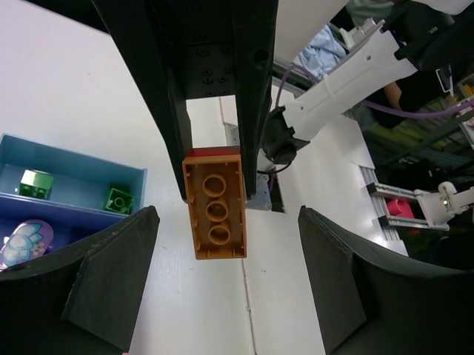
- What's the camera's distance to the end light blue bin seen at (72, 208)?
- approx. 33 centimeters
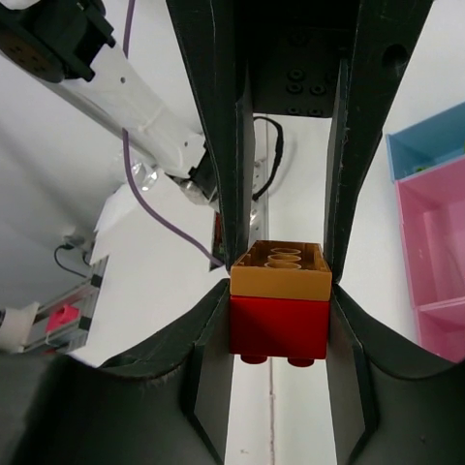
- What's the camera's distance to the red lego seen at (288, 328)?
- approx. 12 centimeters
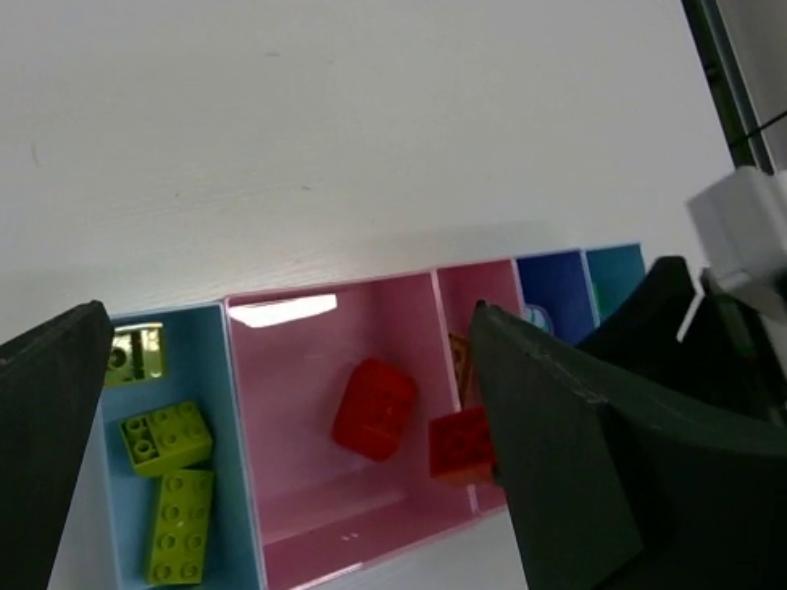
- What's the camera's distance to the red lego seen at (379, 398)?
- approx. 42 centimeters
